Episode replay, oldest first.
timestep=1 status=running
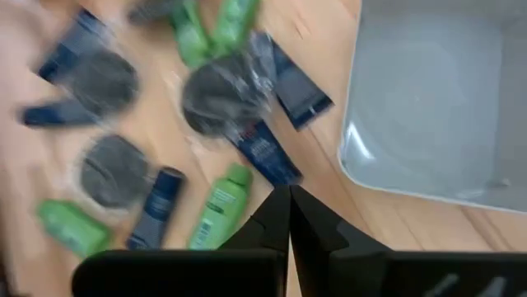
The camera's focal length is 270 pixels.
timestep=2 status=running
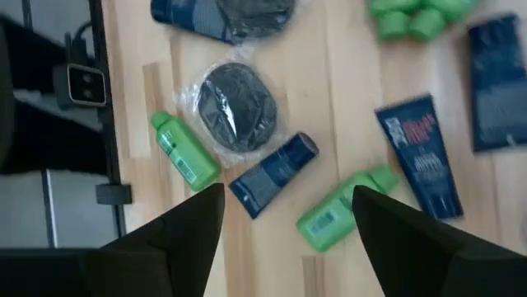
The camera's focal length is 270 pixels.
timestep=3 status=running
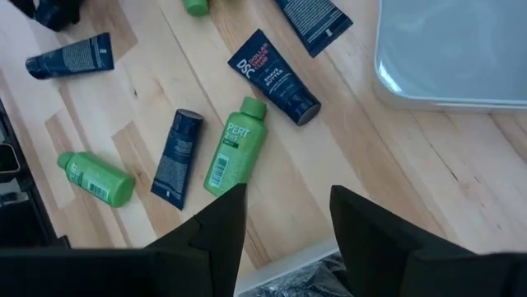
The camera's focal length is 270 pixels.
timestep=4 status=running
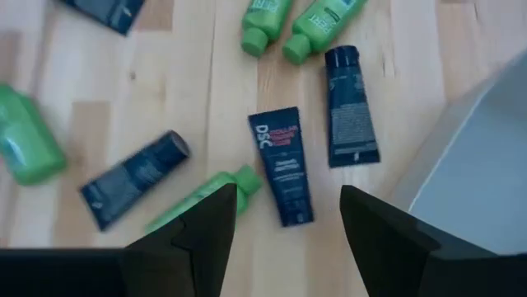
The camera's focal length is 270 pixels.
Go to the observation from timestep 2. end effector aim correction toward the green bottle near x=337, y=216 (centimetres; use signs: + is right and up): 5.3, -7.9
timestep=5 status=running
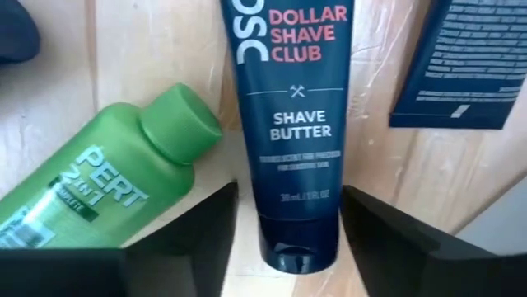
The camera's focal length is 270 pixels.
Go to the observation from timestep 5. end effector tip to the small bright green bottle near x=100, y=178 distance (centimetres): 6.7
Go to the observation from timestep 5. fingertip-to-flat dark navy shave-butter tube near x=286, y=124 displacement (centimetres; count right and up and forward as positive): -0.4, 3.5, -1.7
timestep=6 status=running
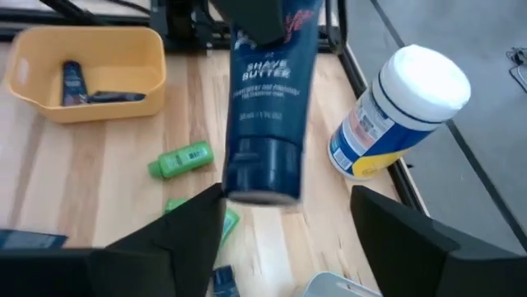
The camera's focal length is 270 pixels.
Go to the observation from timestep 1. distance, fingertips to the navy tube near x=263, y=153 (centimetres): 14.9
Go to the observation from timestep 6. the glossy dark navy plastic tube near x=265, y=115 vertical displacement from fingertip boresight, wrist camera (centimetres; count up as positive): 3.4
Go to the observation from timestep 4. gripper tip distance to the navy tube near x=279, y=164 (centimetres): 11.1
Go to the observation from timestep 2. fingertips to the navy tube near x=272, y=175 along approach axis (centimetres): 13.8
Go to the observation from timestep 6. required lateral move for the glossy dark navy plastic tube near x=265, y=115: left
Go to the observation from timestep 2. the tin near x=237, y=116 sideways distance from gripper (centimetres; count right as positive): -3.9
